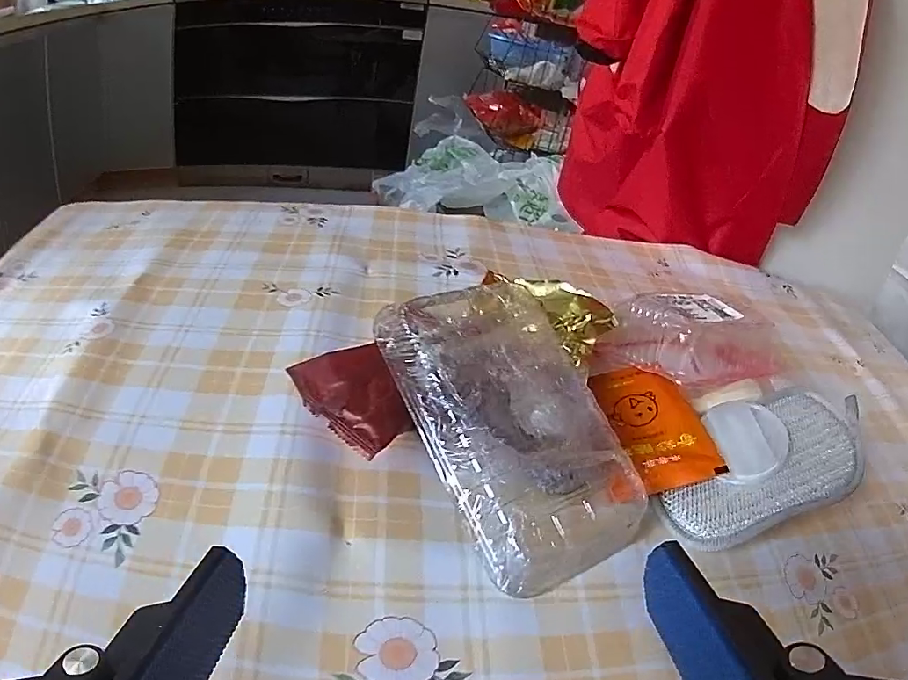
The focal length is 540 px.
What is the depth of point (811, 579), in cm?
28.1
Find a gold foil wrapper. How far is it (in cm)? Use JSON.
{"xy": [578, 319], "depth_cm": 40.7}
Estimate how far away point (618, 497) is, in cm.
27.7
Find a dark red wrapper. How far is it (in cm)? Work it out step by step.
Location: (345, 387)
Endpoints: (320, 417), (393, 381)
Apparent size = √((393 − 320)² + (417 − 381)²) = 81 px
Actual size ≈ 4.4 cm
Depth = focal length × actual size ÷ apparent size = 540 × 4.4 ÷ 81 = 29.3 cm
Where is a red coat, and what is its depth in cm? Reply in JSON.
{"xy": [700, 141], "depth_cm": 54.0}
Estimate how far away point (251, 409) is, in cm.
32.8
